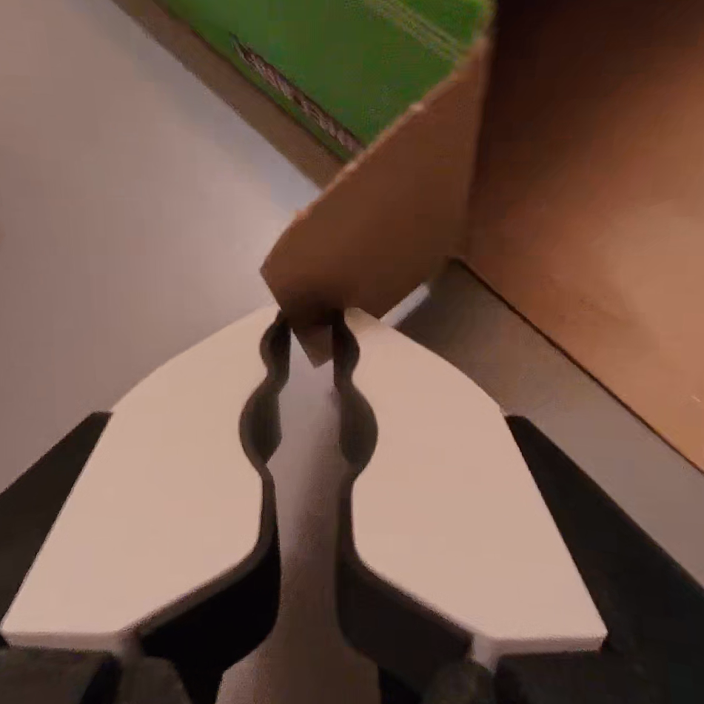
depth from camera for point (573, 57)
Report lengths in cm.
Answer: 19.7
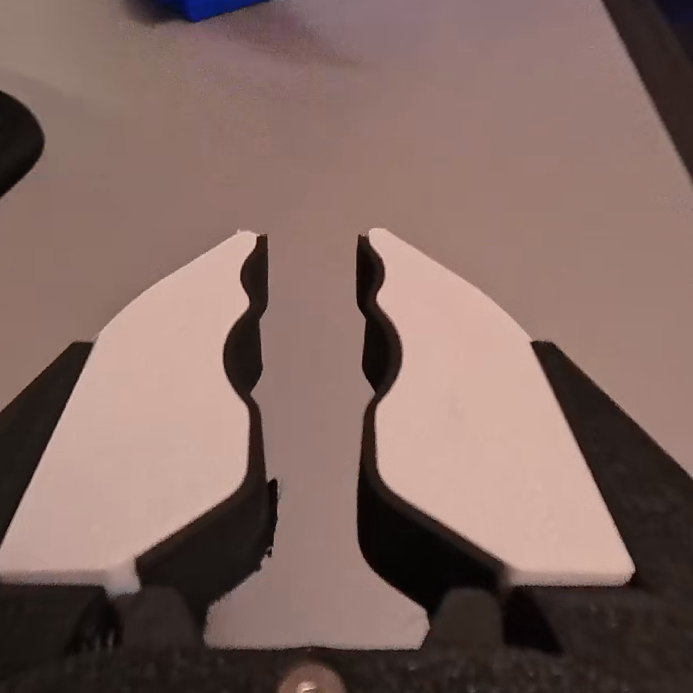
depth from camera for point (39, 297)
Report lengths in cm.
Answer: 31.2
